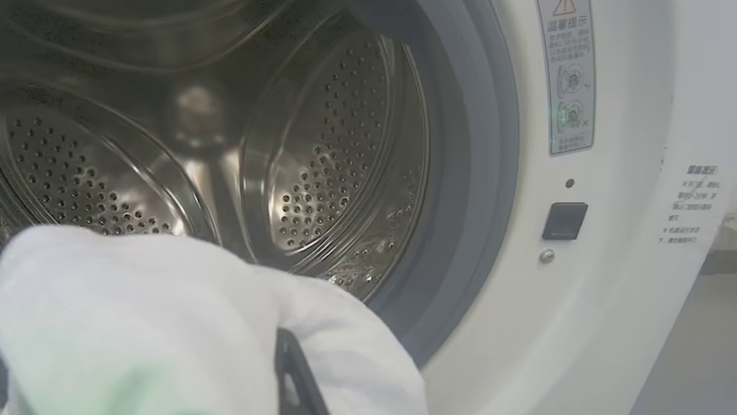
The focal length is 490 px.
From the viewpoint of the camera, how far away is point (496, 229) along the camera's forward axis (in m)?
0.287

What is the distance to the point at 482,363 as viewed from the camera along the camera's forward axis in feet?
1.065

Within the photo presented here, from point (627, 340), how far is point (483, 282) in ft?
0.347

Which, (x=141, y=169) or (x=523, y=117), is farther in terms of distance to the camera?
(x=141, y=169)

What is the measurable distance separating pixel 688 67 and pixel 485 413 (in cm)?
22.6

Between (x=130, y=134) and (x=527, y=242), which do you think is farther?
(x=130, y=134)

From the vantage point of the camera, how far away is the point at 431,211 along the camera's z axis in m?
0.305

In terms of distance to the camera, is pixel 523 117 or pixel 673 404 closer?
pixel 523 117

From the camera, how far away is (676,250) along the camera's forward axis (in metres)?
0.312

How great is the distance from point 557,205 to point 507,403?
0.135 m

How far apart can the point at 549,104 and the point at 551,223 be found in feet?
0.223

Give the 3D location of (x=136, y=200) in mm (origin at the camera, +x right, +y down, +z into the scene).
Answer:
(-268, -11, 530)

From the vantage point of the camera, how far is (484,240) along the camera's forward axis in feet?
0.936

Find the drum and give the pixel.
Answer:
(191, 128)

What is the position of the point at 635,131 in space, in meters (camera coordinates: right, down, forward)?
(0.135, -0.039, 0.284)

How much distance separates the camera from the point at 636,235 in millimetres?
301

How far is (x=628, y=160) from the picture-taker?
29.1cm

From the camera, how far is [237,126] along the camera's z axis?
544 millimetres
